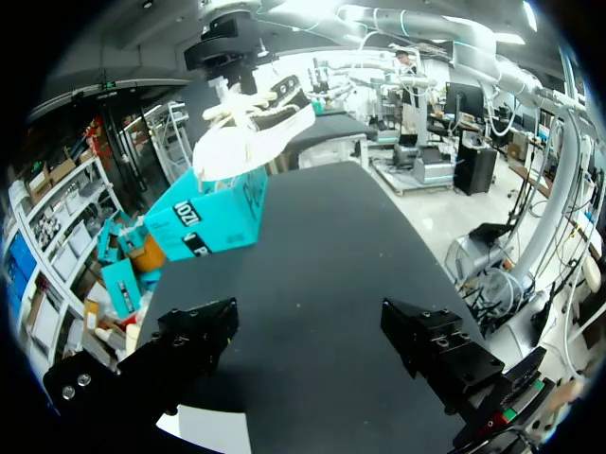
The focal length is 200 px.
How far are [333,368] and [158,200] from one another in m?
0.600

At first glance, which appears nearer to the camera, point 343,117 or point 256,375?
point 256,375

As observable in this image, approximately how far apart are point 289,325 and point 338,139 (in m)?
1.307

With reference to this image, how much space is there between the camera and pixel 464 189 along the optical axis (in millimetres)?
1661

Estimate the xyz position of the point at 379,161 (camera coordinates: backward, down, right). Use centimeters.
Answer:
(-242.0, -94.2, 93.6)

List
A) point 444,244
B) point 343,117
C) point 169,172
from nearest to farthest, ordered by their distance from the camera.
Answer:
point 444,244 → point 343,117 → point 169,172

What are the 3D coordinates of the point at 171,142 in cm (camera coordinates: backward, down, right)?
(-289.1, -172.7, -261.5)

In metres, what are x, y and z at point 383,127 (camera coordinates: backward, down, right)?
(-3.012, -1.857, 1.315)

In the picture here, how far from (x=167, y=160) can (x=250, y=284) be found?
12.210 feet

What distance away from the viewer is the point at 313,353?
260mm

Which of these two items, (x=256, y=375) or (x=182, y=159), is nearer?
(x=256, y=375)

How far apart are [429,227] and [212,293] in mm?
1585

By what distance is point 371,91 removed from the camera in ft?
10.604

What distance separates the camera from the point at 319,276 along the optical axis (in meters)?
0.373

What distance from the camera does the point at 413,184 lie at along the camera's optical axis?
5.933 feet

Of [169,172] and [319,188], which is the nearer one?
[319,188]

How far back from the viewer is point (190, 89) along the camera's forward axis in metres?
1.209

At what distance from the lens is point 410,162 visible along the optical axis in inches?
82.09

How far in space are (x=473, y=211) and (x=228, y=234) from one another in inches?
81.84

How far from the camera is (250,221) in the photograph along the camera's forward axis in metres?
0.464

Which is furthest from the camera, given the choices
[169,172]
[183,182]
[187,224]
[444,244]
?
[169,172]

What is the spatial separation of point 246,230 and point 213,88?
64.31 inches

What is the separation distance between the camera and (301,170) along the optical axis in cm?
79.3
